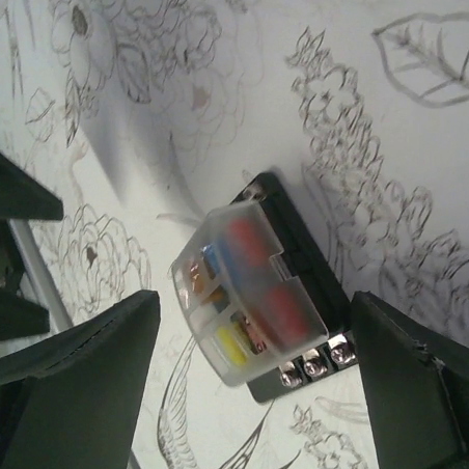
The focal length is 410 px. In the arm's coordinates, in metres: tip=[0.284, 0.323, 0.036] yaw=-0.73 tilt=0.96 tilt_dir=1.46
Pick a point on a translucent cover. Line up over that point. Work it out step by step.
Translucent cover: at (251, 315)
Spot straight below the gripper: (245, 300)
Gap right in the image ≈ 0.005 m
Gap up in the image ≈ -0.005 m
Image right, in the arm's axes = (cos(yaw), sin(yaw)) = (cos(-0.73), sin(-0.73)) = (0.745, -0.667)
Image up, in the arm's axes = (-sin(yaw), cos(yaw)) = (0.667, 0.745)
Move = gap right × image right + gap up × image up = 0.005 × (0.745, -0.667) + (-0.005) × (0.667, 0.745) = (0.000, -0.007) m
New position = tip + move = (0.284, 0.323) + (0.000, -0.007) = (0.284, 0.316) m
Length of the move = √(0.000² + (-0.007)²) = 0.007 m
Lined up before the move (within 0.02 m)? 0.007 < 0.02, so yes
